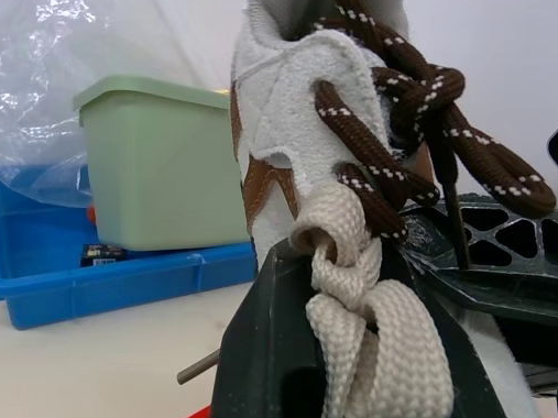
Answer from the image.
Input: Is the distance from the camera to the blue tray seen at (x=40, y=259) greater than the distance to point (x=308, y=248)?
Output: Yes.
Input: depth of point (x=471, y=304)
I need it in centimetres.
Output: The depth is 7.9 cm.
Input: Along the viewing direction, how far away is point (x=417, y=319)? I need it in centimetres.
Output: Looks like 6.0 cm.
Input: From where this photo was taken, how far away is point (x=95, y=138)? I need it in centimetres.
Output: Around 42.1 cm.
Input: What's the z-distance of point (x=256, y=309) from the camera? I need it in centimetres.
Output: Point (x=256, y=309) sits about 6.6 cm away.
